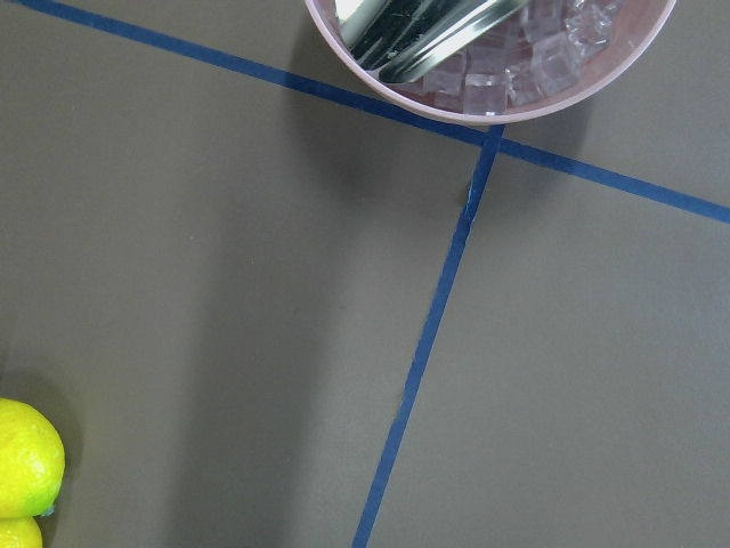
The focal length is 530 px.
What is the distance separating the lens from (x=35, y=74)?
1.221 ft

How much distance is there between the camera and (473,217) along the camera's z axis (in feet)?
1.189

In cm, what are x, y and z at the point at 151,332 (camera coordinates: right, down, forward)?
(-15.4, 4.3, 37.7)

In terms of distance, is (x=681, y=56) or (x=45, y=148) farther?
(x=45, y=148)

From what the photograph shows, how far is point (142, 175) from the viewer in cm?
37.2

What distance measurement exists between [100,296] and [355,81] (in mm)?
236

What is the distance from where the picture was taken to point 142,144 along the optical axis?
14.61 inches

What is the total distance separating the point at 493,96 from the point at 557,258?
0.120 m

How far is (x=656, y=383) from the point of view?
14.27 inches

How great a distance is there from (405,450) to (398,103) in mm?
235

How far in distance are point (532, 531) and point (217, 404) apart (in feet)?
0.788

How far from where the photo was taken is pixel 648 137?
35.5 cm

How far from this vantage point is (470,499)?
372 mm

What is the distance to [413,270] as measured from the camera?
1.202 feet

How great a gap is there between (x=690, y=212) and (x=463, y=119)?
0.197 meters

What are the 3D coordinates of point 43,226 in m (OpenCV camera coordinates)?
(-0.231, -0.033, 0.377)

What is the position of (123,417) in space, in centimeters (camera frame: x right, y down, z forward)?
(-17.5, 10.5, 38.1)

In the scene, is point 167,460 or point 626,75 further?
point 167,460

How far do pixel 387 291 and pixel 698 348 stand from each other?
21.6 cm

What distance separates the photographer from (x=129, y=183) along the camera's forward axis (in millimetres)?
373
